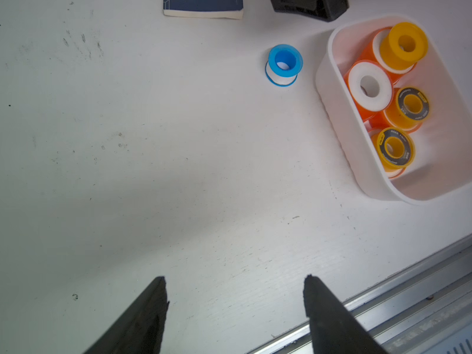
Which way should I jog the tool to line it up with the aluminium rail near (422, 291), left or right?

Right.

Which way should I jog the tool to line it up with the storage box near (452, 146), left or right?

Right.

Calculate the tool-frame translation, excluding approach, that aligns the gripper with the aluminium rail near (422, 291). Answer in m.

The gripper should go 0.252 m to the right and 0.174 m down.

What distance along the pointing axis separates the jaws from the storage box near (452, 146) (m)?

Roughly 0.210 m.

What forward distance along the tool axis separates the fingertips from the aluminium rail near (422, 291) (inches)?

4.6 in from the fingertips.

